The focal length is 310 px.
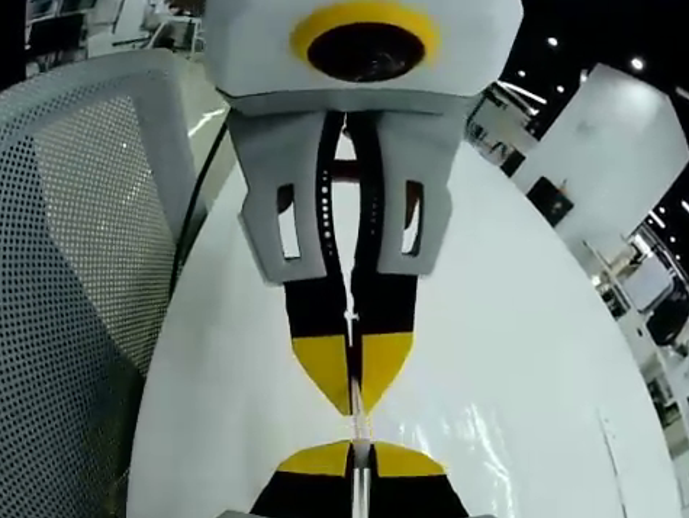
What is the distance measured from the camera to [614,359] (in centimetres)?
53.0

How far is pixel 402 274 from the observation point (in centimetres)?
11.5

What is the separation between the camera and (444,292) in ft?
1.159

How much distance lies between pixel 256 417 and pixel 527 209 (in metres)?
1.277

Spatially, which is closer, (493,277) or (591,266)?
(493,277)

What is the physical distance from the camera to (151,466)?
113 millimetres

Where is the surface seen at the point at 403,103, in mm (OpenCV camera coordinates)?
(18, -49, 86)

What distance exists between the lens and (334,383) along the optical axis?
4.91 inches

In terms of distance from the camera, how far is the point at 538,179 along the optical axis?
86.55 inches

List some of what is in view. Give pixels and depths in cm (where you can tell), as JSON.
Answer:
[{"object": "bag", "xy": [356, 430]}, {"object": "table", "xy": [547, 502], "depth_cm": 18.0}]

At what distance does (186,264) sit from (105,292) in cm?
7.2

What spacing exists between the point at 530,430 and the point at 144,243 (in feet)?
1.376

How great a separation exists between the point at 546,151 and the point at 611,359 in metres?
2.478

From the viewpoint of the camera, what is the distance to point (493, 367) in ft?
0.961

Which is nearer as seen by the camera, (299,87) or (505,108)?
(299,87)

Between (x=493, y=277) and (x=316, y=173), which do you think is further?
(x=493, y=277)

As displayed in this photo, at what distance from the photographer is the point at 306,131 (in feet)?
0.324

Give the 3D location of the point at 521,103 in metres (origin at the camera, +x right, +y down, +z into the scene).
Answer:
(2.915, -2.729, 4.083)
